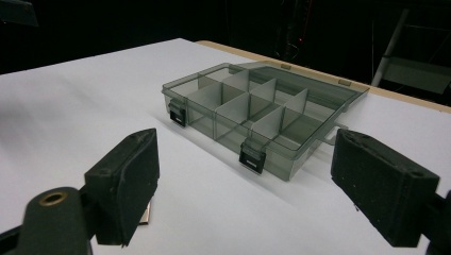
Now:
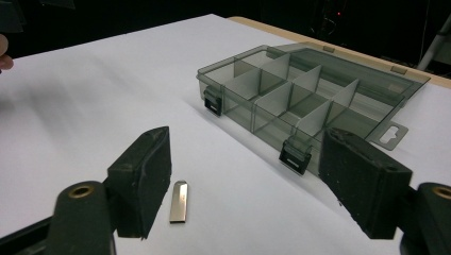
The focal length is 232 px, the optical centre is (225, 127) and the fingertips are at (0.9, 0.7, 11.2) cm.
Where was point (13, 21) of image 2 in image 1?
out of view
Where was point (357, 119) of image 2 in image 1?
[309, 122]
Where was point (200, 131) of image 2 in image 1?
[165, 141]
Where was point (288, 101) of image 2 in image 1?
[248, 110]
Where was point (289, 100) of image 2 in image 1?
[249, 109]
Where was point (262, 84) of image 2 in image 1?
[224, 96]
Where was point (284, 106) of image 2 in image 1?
[244, 115]
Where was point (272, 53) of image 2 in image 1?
[234, 70]
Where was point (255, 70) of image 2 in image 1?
[217, 84]
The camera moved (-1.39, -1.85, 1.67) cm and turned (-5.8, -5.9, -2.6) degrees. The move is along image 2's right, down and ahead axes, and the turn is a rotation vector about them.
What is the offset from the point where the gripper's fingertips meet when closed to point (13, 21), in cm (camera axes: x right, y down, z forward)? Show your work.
Same point in image 1: out of view, so can't triangulate
Estimated depth ≈ 19.7 cm
Right of the camera = (x − centre x) × depth ÷ focal length = (13 − 225) × 19.7 ÷ 232 = -18.0 cm
Down from the camera = (y − centre y) × depth ÷ focal length = (21 − 127) × 19.7 ÷ 232 = -9.0 cm
From the fingertips = (right, down, depth) − fingertips = (-18.0, -9.0, 19.7) − (0.9, 0.7, 11.2) = (-18.9, -9.7, 8.5) cm
Between the fingers? no
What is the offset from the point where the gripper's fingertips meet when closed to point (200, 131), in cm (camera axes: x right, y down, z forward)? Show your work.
Same point in image 1: (165, 141)
Lens distortion: small
With the camera's turn undone = (165, 141) rotated by (5.8, 5.9, 2.6) degrees = (190, 115)
Shift in y = 115 − 131 = -16 px
Pixels from centre = 115 − 127 = -12 px
Depth = (focal length × move down − pixels from centre × move ahead) ÷ shift = (232 × (-1.85) − (-12) × 1.67) ÷ (-16) = (-429.2 − (-20.04)) ÷ (-16) = -409.16 ÷ (-16) = 25.6 cm
Right of the camera = (x − centre x) × depth ÷ focal length = (200 − 225) × 25.6 ÷ 232 = -2.8 cm
Down from the camera = (y − centre y) × depth ÷ focal length = (131 − 127) × 25.6 ÷ 232 = 0.4 cm
From the fingertips = (right, down, depth) − fingertips = (-2.8, 0.4, 25.6) − (0.9, 0.7, 11.2) = (-3.7, -0.3, 14.4) cm
Between the fingers? no
